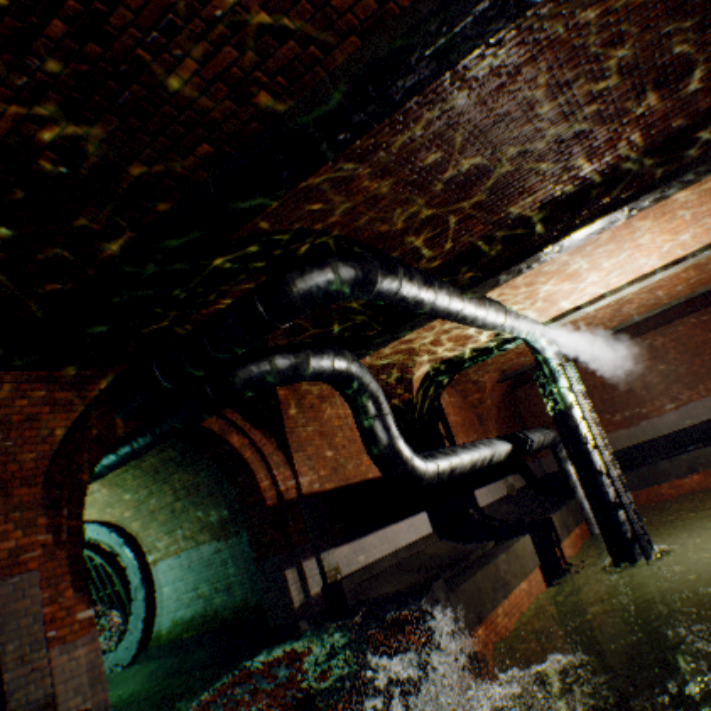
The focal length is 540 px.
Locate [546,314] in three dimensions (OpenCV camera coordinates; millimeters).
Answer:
(4518, -953, 12313)

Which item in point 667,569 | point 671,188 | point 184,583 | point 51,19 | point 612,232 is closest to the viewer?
point 51,19

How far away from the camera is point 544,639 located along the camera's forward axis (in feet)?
35.2

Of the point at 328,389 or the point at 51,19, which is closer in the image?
the point at 51,19

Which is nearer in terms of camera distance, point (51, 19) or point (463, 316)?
point (51, 19)

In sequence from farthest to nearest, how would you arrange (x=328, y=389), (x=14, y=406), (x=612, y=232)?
(x=328, y=389) > (x=612, y=232) > (x=14, y=406)

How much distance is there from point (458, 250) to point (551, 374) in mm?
5769

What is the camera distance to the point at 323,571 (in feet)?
32.2

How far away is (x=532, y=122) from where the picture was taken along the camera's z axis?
5.49 meters

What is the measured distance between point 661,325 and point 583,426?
33.9 ft

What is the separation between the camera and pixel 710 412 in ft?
61.0

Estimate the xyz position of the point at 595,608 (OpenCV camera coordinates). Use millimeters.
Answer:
(6293, 6605, 13620)

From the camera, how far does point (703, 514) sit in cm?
1672

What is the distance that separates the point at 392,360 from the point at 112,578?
800 centimetres

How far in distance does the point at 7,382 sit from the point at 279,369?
10.1 ft

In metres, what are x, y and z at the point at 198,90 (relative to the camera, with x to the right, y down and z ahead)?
(-1.03, -1.77, 3.71)

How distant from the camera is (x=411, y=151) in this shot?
5201 mm

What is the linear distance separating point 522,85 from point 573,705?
11.4 meters

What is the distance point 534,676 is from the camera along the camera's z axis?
32.1ft

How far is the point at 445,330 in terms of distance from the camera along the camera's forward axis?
1187 cm

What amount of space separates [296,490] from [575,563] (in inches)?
328

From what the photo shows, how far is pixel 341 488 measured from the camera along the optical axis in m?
11.4

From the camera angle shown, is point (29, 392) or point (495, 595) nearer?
point (29, 392)
